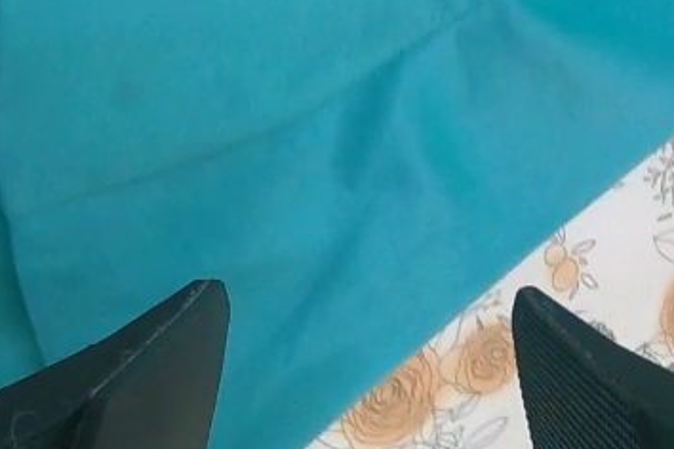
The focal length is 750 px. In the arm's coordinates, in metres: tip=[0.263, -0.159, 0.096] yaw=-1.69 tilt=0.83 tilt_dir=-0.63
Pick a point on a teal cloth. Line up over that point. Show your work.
Teal cloth: pixel (297, 23)
Going straight down, the gripper lands at: (260, 241)
Gap right in the image ≈ 0.008 m
Gap up in the image ≈ 0.057 m
Image right, in the arm's axes = (cos(yaw), sin(yaw)) = (cos(-1.69), sin(-1.69)) = (-0.119, -0.993)
Image up, in the arm's axes = (-sin(yaw), cos(yaw)) = (0.993, -0.119)
Move = gap right · image right + gap up · image up = 0.008 · (-0.119, -0.993) + 0.057 · (0.993, -0.119) = (0.056, -0.015) m
Target = tip + move = (0.263, -0.159) + (0.056, -0.015) = (0.319, -0.174) m
Distance to move = √(0.056² + (-0.015)²) = 0.058 m
Lined up already (within 0.02 m)? 0.058 ≥ 0.02, so no
